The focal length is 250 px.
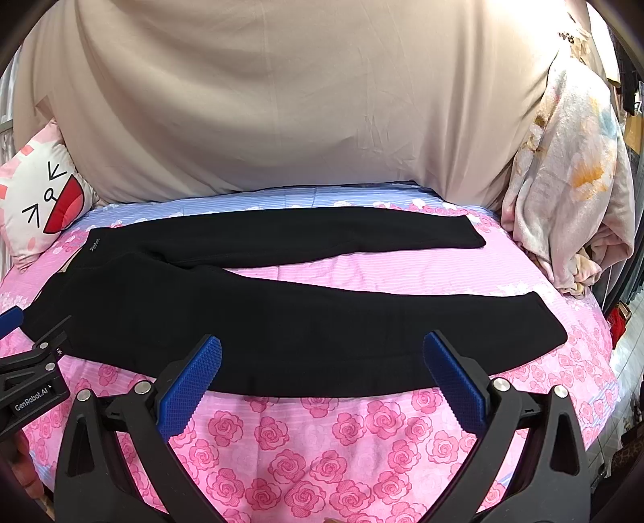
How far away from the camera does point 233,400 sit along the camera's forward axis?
19.9 cm

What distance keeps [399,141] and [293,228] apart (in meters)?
0.300

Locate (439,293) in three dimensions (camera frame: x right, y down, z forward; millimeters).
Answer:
(178, 48, 341)

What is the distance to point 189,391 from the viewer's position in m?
0.073

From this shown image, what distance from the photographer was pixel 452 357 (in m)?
0.081

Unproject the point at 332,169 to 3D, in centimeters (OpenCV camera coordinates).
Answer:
(2.6, -20.1, 51.7)

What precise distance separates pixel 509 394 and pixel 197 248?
0.376 meters

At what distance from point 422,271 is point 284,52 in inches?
17.34

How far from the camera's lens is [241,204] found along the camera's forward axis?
532 millimetres

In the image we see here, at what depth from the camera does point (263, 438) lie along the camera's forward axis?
174 mm

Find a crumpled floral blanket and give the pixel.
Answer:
[572,181]

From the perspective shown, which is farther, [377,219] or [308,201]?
[308,201]

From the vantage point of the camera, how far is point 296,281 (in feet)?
1.145

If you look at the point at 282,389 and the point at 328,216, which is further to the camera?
the point at 328,216

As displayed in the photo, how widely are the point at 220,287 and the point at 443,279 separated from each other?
33.4 centimetres

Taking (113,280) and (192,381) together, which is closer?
(192,381)

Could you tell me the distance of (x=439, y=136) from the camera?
46.4 centimetres

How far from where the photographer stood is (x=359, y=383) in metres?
0.222
